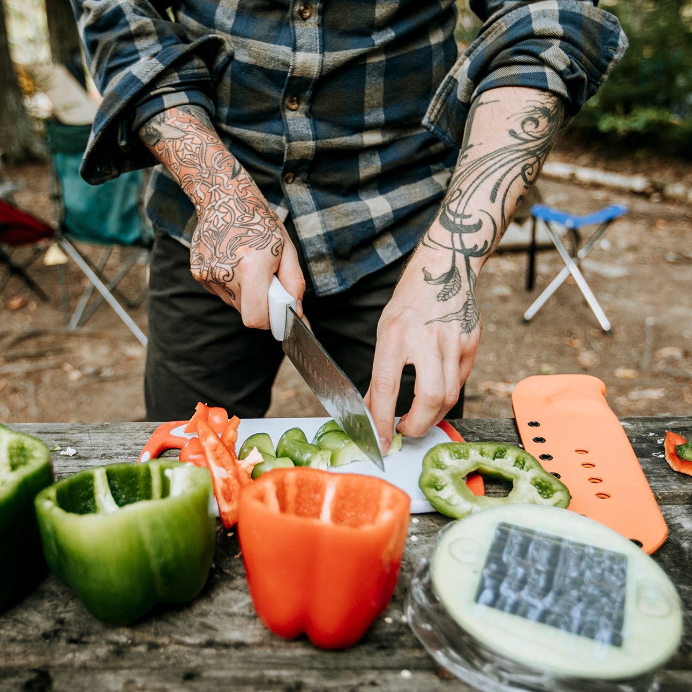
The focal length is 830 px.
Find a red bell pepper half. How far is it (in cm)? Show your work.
Pixel: (321, 551)
Endpoints: (317, 469), (326, 647)
Span in the image = sqrt((326 - 317)^2 + (647 - 469)^2) = 178 px
Physical span ≈ 8.2 cm
Distance from the camera = focal length * physical span / span in the image = 830 * 8.2 / 178 = 38.2 cm
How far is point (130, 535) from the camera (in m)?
0.381
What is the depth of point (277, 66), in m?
0.602
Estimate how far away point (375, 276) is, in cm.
65.1
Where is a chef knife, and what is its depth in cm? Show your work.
Pixel: (323, 373)
Endpoints: (270, 288), (385, 468)
Span in the image = sqrt((385 - 270)^2 + (468 - 288)^2) = 214 px
Physical span ≈ 13.9 cm
Distance from the camera = focal length * physical span / span in the image = 830 * 13.9 / 214 = 53.9 cm
